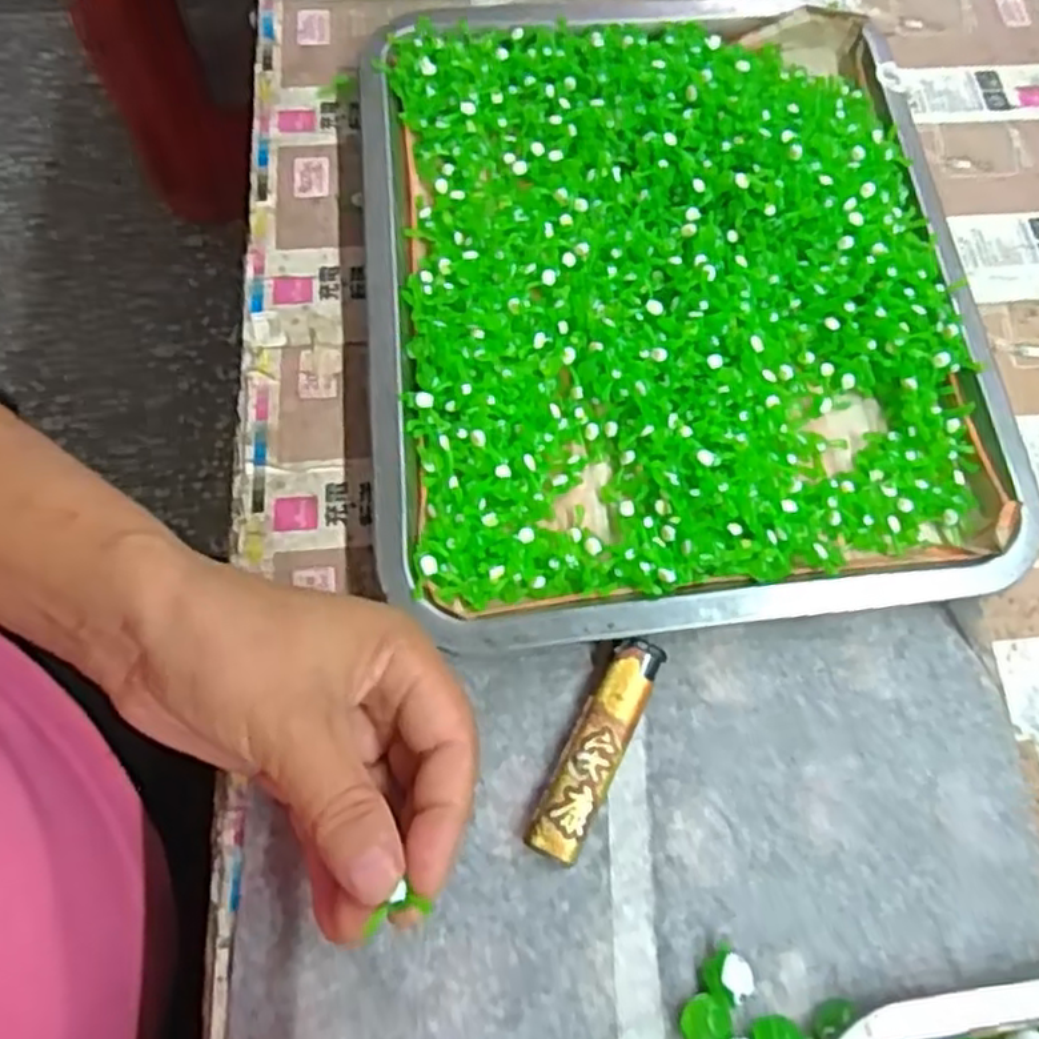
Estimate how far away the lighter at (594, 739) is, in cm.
31.8
